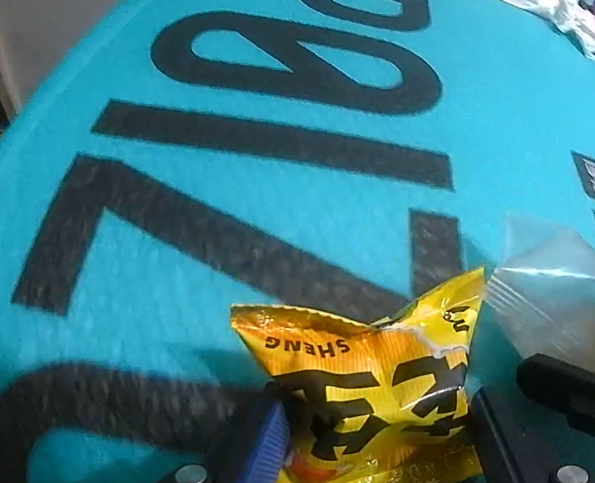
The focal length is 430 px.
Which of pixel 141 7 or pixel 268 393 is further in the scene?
pixel 141 7

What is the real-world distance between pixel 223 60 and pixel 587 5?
1.251 ft

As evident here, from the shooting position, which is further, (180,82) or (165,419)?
(180,82)

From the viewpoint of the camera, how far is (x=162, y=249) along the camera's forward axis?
0.503ft

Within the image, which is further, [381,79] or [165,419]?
[381,79]

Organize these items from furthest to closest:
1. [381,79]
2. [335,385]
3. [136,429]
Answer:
[381,79], [136,429], [335,385]

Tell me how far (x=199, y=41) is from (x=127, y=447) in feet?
0.692

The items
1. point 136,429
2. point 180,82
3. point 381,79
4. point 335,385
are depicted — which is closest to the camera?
point 335,385

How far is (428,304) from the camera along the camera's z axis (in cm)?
11.0

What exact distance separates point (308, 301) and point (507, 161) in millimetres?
137

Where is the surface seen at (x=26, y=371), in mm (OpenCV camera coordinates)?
(-96, 40, 120)

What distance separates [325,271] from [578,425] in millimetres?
103

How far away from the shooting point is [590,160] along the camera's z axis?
0.221 metres

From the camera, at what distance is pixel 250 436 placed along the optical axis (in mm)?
89

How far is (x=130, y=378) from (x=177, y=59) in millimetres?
169

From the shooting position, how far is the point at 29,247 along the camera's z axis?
14.4cm

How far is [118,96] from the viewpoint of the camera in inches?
7.64

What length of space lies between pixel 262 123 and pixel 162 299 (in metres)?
0.096

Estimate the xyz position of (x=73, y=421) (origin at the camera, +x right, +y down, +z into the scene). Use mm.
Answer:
(-75, 54, 115)

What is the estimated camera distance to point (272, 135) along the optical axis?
7.52 inches

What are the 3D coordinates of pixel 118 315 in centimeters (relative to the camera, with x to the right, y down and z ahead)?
(-6.3, 2.4, 13.7)

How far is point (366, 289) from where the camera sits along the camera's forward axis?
154mm

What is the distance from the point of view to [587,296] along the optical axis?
0.372 feet
